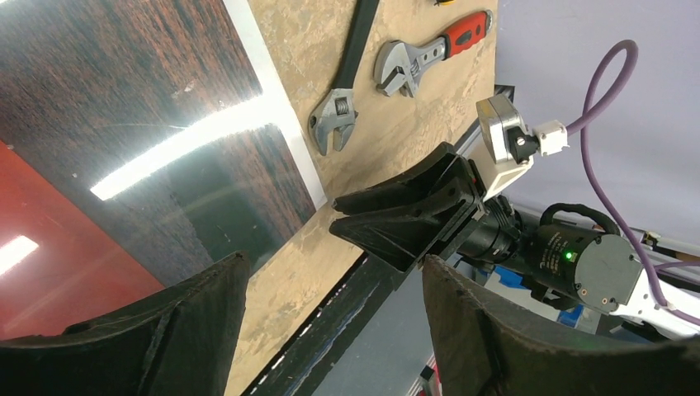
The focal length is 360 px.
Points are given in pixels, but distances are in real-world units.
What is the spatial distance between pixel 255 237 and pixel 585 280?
0.841ft

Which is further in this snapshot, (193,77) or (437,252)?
(437,252)

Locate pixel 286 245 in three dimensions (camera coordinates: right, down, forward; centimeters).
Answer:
(-6.6, 4.2, 33.7)

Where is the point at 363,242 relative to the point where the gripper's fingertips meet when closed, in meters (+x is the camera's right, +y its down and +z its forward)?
(0.015, 0.013, 0.170)

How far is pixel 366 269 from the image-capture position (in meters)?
0.472

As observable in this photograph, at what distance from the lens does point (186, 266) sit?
25.7cm

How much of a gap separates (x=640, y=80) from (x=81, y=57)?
0.660 meters

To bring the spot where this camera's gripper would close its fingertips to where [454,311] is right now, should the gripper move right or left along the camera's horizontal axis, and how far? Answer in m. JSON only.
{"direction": "right", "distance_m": 0.037}

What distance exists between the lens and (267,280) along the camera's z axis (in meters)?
0.331

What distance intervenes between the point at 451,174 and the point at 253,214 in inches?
6.76

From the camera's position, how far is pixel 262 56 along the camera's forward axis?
24.9cm

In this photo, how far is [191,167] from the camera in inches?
9.30

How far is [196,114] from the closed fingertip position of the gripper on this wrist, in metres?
0.147

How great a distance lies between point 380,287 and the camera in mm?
519

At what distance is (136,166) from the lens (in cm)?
20.9

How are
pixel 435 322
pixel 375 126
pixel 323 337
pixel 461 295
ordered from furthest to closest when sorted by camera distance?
pixel 323 337 > pixel 375 126 > pixel 435 322 > pixel 461 295

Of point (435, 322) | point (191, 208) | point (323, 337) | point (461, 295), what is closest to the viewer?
point (461, 295)

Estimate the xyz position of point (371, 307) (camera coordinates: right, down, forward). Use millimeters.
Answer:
(24, 155, 517)

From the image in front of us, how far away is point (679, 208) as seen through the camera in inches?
23.70

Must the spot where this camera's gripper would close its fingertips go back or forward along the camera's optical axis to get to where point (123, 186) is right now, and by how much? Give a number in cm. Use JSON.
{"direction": "forward", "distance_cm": 5.9}

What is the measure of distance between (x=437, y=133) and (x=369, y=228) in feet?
0.797

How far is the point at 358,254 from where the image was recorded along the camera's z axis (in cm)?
44.1

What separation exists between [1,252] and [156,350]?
165mm

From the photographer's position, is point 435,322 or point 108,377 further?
point 435,322

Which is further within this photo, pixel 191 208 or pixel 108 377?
pixel 191 208

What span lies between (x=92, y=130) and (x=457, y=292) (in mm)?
201

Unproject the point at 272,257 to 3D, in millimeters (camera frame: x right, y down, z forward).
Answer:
(-77, 52, 329)
